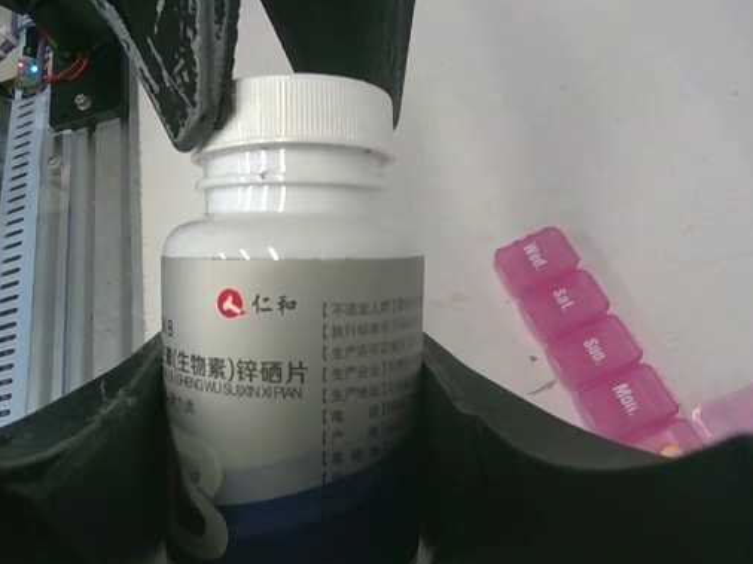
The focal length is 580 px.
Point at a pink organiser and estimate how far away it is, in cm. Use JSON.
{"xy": [543, 256], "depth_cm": 31.7}
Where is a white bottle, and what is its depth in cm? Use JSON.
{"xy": [292, 289], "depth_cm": 9.1}
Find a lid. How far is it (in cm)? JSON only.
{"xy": [283, 107], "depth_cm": 9.7}
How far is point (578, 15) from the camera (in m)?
0.402
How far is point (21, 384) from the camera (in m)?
0.395
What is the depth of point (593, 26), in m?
0.395
